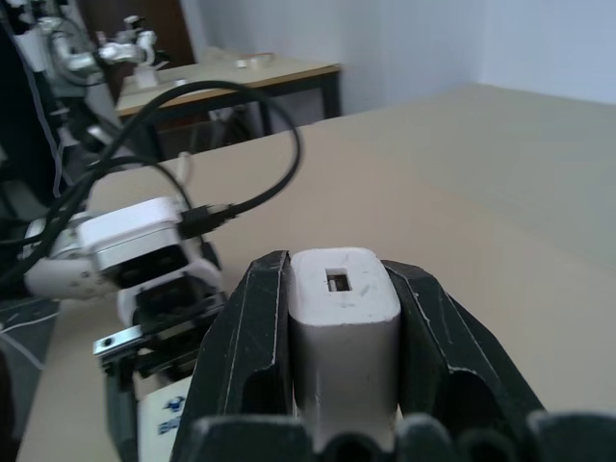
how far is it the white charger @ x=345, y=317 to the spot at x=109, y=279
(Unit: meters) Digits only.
0.17
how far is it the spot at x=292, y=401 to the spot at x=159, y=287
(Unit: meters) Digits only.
0.18
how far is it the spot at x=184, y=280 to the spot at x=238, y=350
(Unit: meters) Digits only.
0.18
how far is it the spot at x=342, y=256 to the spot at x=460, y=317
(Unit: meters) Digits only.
0.03
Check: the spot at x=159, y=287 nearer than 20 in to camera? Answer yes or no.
Yes
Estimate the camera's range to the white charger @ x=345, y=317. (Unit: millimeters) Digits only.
71
